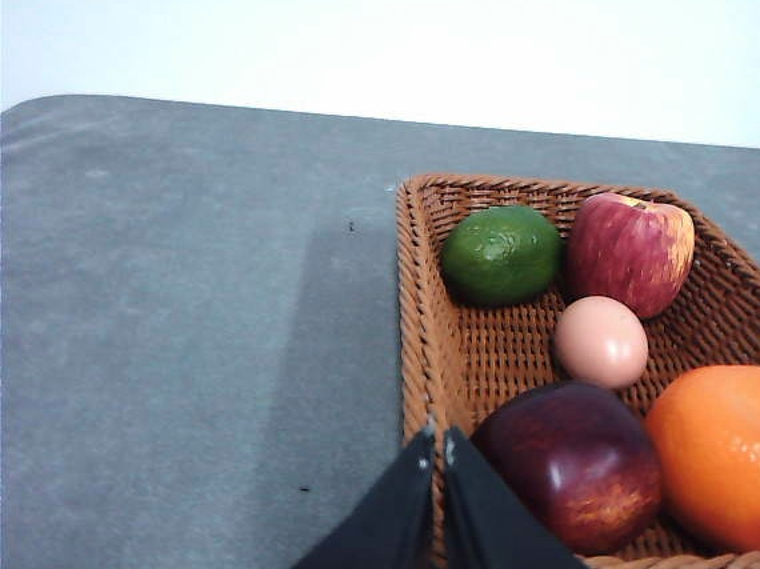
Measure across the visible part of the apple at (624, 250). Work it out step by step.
Actual size ≈ 6.7 cm
Edge pixels: (571, 233), (686, 271)
Size in pixels = √((686 − 571)² + (271 − 233)²) = 121 px
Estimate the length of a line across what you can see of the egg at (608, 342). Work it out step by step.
Actual size ≈ 4.6 cm
Edge pixels: (556, 327), (646, 354)
Size in pixels = √((646 − 556)² + (354 − 327)²) = 94 px
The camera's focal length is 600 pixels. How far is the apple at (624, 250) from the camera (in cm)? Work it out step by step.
Distance = focal length × actual size ÷ size in pixels = 600 × 6.7 ÷ 121 = 33.2 cm
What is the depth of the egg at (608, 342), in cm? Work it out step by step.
Distance = focal length × actual size ÷ size in pixels = 600 × 4.6 ÷ 94 = 29.4 cm
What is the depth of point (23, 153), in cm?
51.9
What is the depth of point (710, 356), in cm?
33.1
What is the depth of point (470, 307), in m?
0.362
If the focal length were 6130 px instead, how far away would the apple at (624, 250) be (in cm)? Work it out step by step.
Distance = focal length × actual size ÷ size in pixels = 6130 × 6.7 ÷ 121 = 339.4 cm
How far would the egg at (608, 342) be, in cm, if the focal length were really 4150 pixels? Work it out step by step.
Distance = focal length × actual size ÷ size in pixels = 4150 × 4.6 ÷ 94 = 203.1 cm
